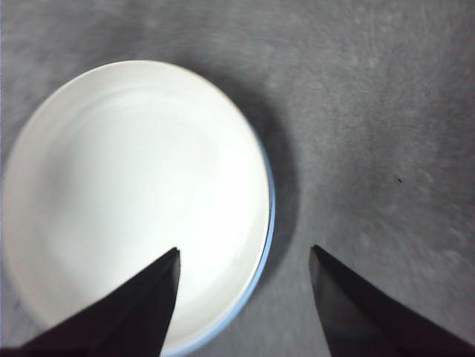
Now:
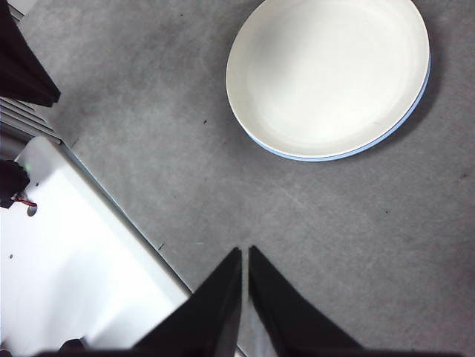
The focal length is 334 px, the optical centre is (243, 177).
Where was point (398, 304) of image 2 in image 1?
out of view
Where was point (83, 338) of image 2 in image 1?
out of view
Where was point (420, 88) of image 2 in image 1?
[269, 212]
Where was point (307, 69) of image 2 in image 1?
[129, 199]
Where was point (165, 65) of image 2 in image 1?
out of view
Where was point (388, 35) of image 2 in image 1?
[211, 130]
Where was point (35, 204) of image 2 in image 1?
out of view
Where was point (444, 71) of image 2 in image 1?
[296, 159]
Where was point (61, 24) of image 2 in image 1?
out of view
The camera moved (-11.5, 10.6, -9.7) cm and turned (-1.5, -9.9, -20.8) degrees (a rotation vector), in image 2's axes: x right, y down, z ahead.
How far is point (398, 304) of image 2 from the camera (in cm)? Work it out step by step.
Same point in image 1: out of view, so can't triangulate
Estimated depth ≈ 28.5 cm
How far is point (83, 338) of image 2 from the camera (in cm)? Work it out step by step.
Same point in image 1: out of view, so can't triangulate
Estimated depth ≈ 38.3 cm
